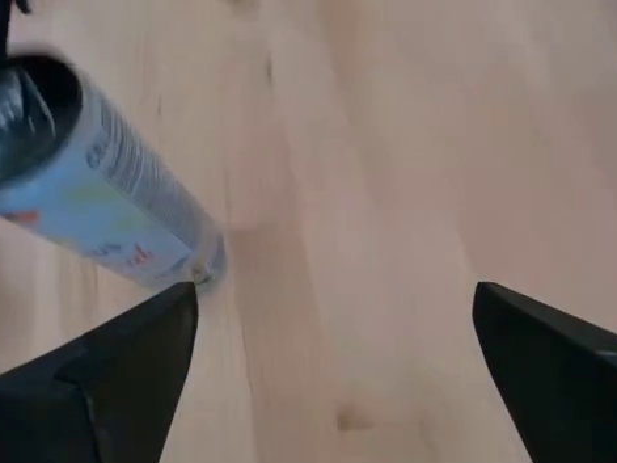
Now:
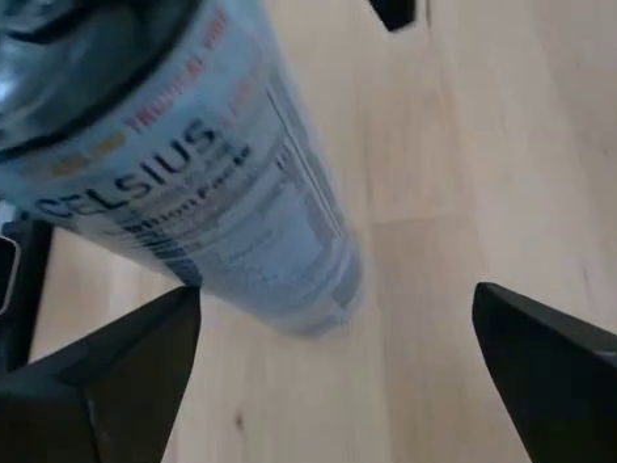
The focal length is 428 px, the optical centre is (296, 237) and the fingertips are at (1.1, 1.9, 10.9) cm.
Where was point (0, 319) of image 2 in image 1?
out of view
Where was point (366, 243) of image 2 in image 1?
[227, 241]
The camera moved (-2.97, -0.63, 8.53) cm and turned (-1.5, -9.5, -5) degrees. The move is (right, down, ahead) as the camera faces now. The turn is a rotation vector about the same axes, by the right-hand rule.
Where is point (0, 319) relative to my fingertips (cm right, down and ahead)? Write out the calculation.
Match in image 1: out of view, so can't triangulate
Depth by eye: about 22.3 cm
Right of the camera: about -15.6 cm
Down from the camera: about 4.3 cm
From the fingertips = (right, down, depth) - fingertips = (-15.6, 4.3, 22.3) - (1.1, 1.9, 10.9) = (-16.7, 2.4, 11.4) cm
Would the fingertips close on that exact spot? no
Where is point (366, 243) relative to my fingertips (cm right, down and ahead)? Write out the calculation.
Match in image 1: (227, 241)
Lens distortion: small
With the camera's turn undone = (227, 241) rotated by (1.5, 9.5, 5) degrees = (299, 227)
Shift in x = 299 - 366 = -67 px
Pixels from centre = 299 - 296 = 3 px
Depth = (focal length * move right - pixels from centre * move ahead) / shift = (428 * (-2.97) - 3 * 8.53) / (-67) = (-1271.16 - 25.59) / (-67) = -1296.75 / (-67) = 19.4 cm
Right of the camera = (x - centre x) * depth / focal length = (366 - 296) * 19.4 / 428 = 3.2 cm
Down from the camera = (y - centre y) * depth / focal length = (243 - 237) * 19.4 / 428 = 0.3 cm
From the fingertips = (right, down, depth) - fingertips = (3.2, 0.3, 19.4) - (1.1, 1.9, 10.9) = (2.1, -1.6, 8.5) cm
Would the fingertips close on that exact spot? no
